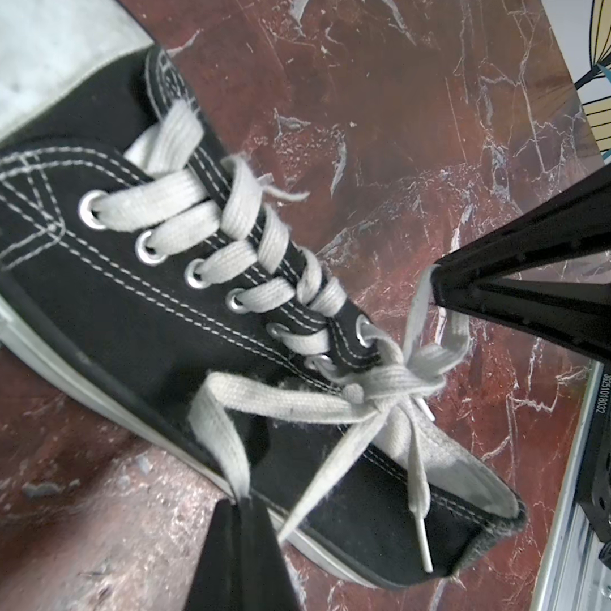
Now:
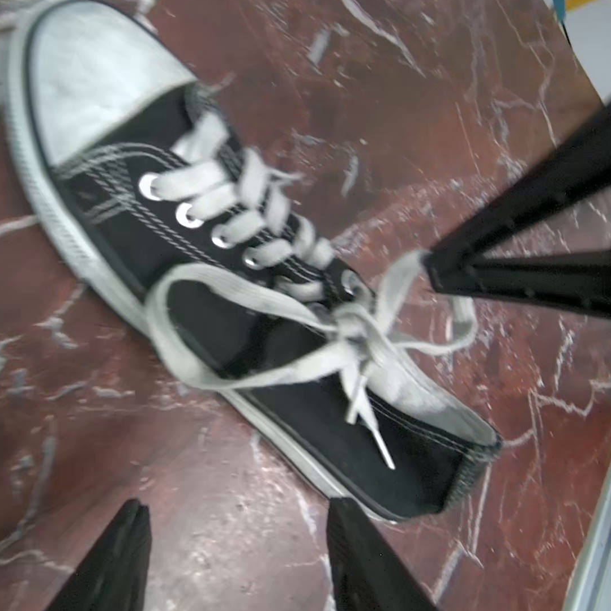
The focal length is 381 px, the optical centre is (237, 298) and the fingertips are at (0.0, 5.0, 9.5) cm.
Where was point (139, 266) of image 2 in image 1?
[76, 324]
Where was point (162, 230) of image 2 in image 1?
[110, 271]
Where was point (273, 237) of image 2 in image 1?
[267, 276]
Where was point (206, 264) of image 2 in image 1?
[178, 312]
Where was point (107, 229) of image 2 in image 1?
[28, 277]
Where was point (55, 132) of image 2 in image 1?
out of view
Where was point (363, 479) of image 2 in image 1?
[368, 555]
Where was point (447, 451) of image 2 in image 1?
[462, 520]
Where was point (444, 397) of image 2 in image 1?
[454, 450]
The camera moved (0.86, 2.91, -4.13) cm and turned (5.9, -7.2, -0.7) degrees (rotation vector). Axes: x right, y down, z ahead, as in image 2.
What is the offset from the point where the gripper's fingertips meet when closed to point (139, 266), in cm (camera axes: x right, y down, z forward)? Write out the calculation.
Match in image 1: (76, 324)
Lens distortion: small
With the camera's turn undone = (76, 324) rotated by (-5.9, 7.2, 0.7) degrees = (128, 360)
Shift in y = 360 - 266 = 94 px
Pixels from centre = 360 - 298 = 62 px
Depth = (focal length × move down - pixels from centre × move ahead) / shift = (381 × 2.91 - 62 × (-4.13)) / 94 = (1108.71 - (-256.06)) / 94 = 1364.77 / 94 = 14.5 cm
Right of the camera = (x - centre x) × depth / focal length = (139 - 237) × 14.5 / 381 = -3.7 cm
Down from the camera = (y - centre y) × depth / focal length = (266 - 298) × 14.5 / 381 = -1.2 cm
From the fingertips = (right, down, depth) - fingertips = (-3.7, -1.2, 14.5) - (0.0, 5.0, 9.5) = (-3.7, -6.2, 5.0) cm
Would closing now pinch that exact spot? no
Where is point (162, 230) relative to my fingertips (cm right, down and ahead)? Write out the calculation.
Match in image 1: (110, 271)
Lens distortion: small
With the camera's turn undone = (110, 271) rotated by (-5.9, 7.2, 0.7) degrees = (162, 309)
Shift in y = 309 - 230 = 79 px
Pixels from centre = 309 - 298 = 11 px
Depth = (focal length × move down - pixels from centre × move ahead) / shift = (381 × 2.91 - 11 × (-4.13)) / 79 = (1108.71 - (-45.43)) / 79 = 1154.14 / 79 = 14.6 cm
Right of the camera ≈ -2.9 cm
Down from the camera ≈ -2.4 cm
From the fingertips = (right, down, depth) - fingertips = (-2.9, -2.4, 14.6) - (0.0, 5.0, 9.5) = (-2.9, -7.4, 5.1) cm
Would closing now pinch that exact spot? no
